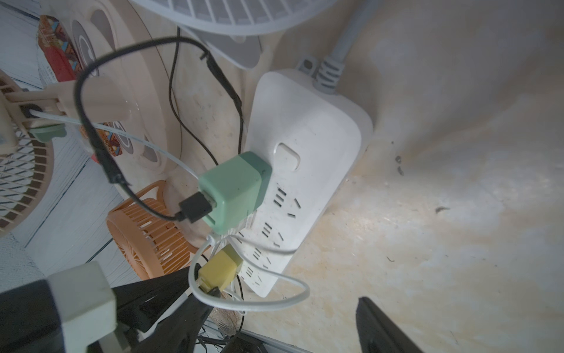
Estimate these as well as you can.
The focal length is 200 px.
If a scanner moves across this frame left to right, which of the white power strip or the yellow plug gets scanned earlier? the yellow plug
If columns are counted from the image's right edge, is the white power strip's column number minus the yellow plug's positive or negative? negative
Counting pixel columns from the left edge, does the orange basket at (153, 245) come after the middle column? no
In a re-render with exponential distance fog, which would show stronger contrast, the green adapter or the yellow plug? the green adapter
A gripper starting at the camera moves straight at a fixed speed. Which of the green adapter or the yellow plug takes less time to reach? the green adapter
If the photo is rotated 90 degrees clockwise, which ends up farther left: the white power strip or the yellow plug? the yellow plug
